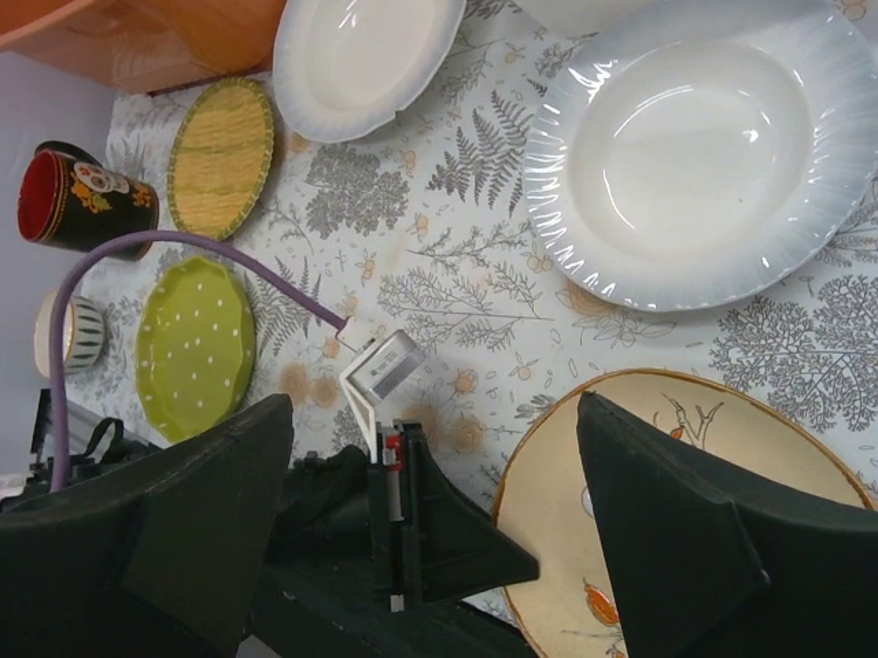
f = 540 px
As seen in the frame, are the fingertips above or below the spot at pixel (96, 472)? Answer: In the frame, the fingertips are above the spot at pixel (96, 472).
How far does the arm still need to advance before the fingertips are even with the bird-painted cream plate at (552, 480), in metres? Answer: The bird-painted cream plate at (552, 480) is 0.064 metres ahead.
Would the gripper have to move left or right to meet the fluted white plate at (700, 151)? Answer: Right, judging by the image.
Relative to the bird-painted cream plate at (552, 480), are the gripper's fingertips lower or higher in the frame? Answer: In the frame, the gripper's fingertips appear higher than the bird-painted cream plate at (552, 480).
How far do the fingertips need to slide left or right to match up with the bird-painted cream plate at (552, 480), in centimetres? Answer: About 7.1 centimetres right, I think.
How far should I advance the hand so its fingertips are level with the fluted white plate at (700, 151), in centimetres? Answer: Roughly 20.3 centimetres ahead of the tips.
